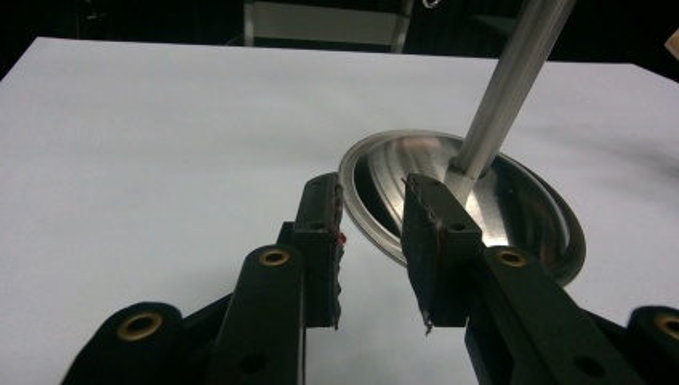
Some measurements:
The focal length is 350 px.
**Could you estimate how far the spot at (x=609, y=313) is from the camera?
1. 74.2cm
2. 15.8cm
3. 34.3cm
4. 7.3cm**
2. 15.8cm

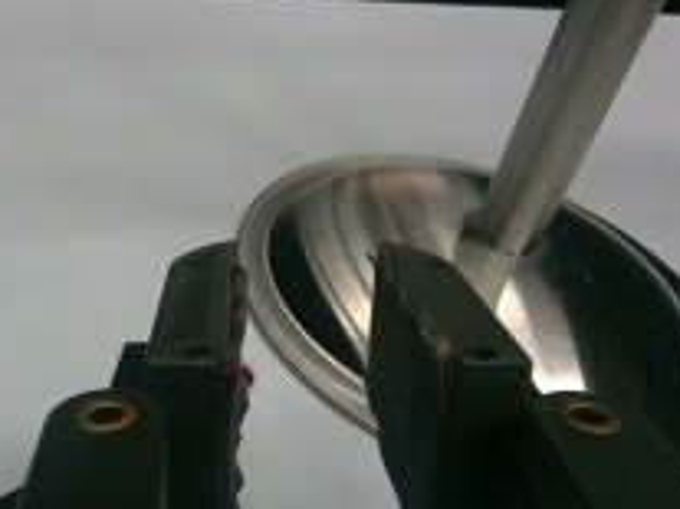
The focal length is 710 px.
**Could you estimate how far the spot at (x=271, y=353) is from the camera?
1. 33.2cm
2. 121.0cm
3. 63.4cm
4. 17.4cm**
4. 17.4cm

